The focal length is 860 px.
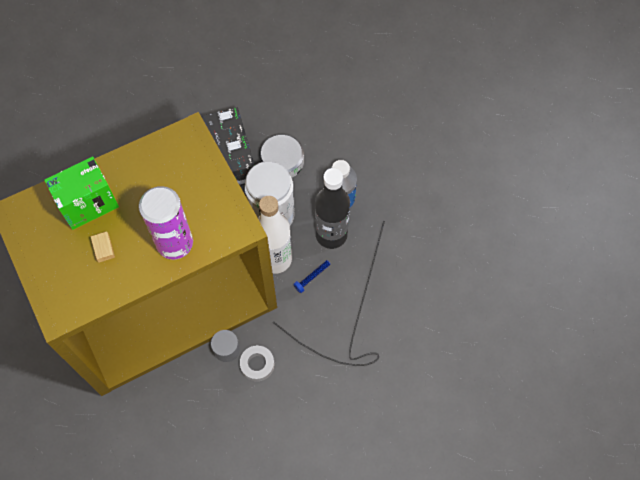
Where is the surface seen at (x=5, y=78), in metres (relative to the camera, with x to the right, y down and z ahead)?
(-0.634, -0.326, 1.729)

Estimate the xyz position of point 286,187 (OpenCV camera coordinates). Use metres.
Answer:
(-0.058, -0.090, 1.475)

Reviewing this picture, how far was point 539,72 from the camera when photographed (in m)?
1.736

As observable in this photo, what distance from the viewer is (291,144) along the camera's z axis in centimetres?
163.0

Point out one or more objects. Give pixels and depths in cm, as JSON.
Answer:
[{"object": "box", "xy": [231, 141], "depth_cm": 159.9}]

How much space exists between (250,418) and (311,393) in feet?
0.368

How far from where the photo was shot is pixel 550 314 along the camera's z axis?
1.533m

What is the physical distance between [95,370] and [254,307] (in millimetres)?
293

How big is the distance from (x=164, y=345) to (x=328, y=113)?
56.0cm

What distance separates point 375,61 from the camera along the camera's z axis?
174.6 centimetres

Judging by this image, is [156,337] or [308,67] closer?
[156,337]

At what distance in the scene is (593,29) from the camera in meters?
1.778

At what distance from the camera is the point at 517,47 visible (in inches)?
69.30

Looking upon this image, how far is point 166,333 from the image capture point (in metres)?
1.500

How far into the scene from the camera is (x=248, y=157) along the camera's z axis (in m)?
1.586

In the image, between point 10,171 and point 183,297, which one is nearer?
point 183,297

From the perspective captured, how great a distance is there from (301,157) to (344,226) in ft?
0.615

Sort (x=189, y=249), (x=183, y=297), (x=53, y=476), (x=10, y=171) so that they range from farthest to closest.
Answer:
(x=10, y=171)
(x=183, y=297)
(x=53, y=476)
(x=189, y=249)
